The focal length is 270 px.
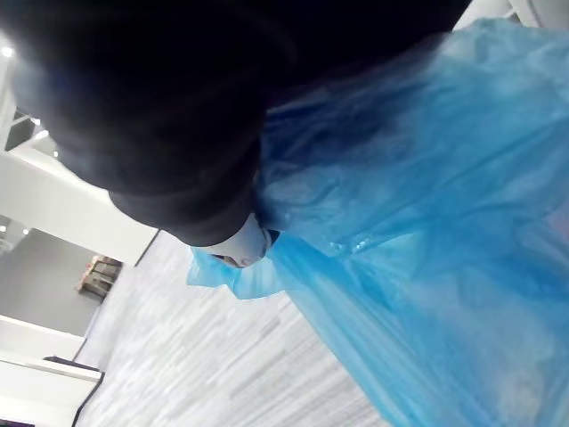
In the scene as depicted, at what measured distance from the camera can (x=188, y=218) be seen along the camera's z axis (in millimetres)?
76

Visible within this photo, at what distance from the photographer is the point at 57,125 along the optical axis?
0.051m

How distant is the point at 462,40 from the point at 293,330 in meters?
0.937

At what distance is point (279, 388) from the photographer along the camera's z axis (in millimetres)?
870

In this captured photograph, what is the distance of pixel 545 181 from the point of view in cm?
16.1

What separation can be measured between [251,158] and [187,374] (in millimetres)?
1630

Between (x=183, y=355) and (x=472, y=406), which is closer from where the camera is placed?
(x=472, y=406)

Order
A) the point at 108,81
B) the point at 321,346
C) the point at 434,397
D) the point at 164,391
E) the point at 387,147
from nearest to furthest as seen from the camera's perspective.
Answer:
the point at 108,81
the point at 387,147
the point at 434,397
the point at 321,346
the point at 164,391

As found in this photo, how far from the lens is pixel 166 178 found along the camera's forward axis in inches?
2.42

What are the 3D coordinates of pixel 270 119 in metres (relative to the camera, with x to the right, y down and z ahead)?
(-0.007, -0.044, 0.127)

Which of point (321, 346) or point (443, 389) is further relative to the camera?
point (321, 346)

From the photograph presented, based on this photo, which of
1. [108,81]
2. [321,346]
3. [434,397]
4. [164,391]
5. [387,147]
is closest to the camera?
[108,81]

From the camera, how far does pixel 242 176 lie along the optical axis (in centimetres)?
7.8

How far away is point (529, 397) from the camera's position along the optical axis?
15.8 centimetres

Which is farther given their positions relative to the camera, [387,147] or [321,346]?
[321,346]

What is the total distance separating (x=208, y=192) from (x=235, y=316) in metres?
1.348

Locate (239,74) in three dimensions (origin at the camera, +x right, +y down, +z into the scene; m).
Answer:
(-0.010, -0.032, 0.064)

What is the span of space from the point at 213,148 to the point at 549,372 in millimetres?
224

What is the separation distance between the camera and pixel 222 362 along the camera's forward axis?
118.9cm

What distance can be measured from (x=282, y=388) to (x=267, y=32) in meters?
0.995

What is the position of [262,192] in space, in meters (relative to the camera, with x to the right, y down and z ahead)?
(-0.010, -0.010, 0.122)

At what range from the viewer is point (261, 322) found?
1.116 metres

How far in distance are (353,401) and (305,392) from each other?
174 millimetres
